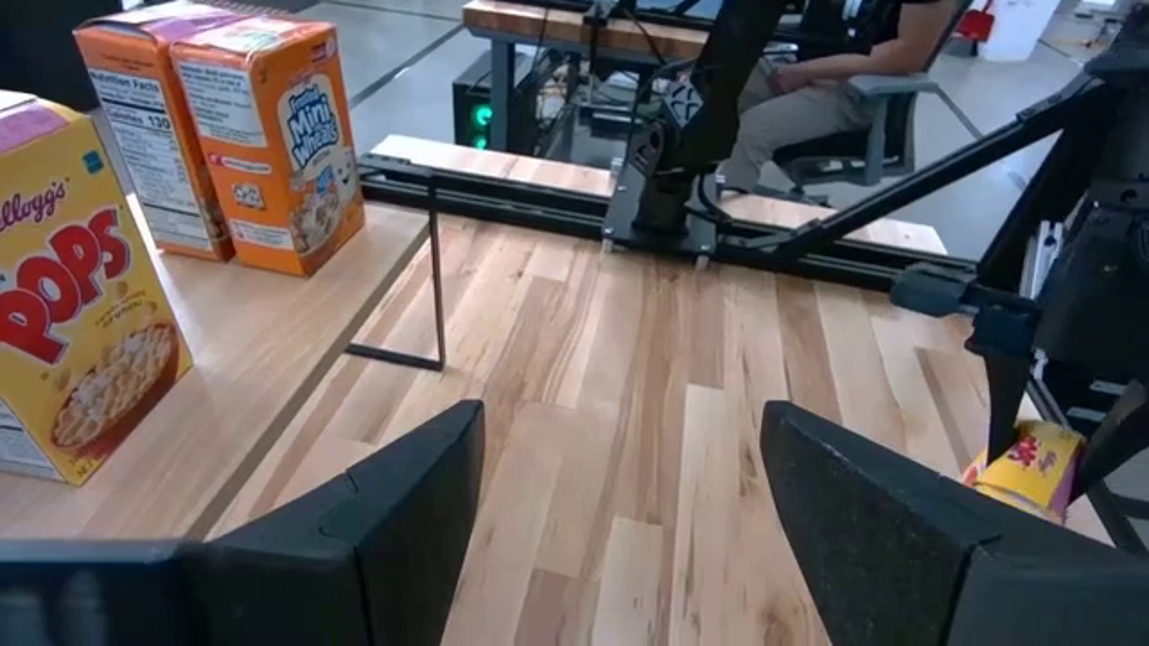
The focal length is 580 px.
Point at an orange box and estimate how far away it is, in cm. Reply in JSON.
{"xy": [261, 74], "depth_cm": 26.5}
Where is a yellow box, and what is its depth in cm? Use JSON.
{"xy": [94, 350], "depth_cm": 21.8}
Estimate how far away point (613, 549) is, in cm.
38.3
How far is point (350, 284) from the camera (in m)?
0.334
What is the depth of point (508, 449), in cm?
43.7
